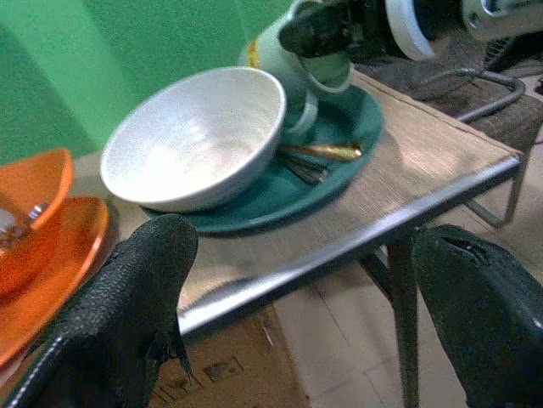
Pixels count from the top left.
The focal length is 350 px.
which is deeper the surface at (180, 263) or the surface at (461, 195)
Answer:
The surface at (461, 195)
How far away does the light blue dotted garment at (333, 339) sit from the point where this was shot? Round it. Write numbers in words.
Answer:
No light blue dotted garment in this image
Is a white bowl visible?
Answer:
Yes
